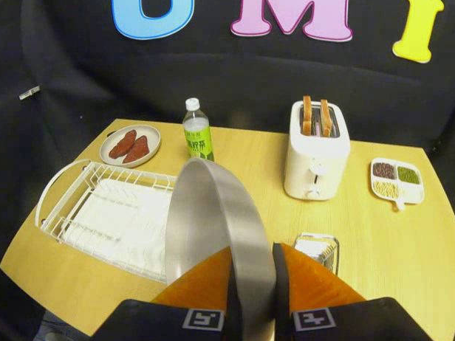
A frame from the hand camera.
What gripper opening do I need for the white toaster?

Approximately 4.6 in.

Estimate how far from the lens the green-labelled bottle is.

19.4 in or so.

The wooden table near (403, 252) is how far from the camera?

That's 15.3 in.

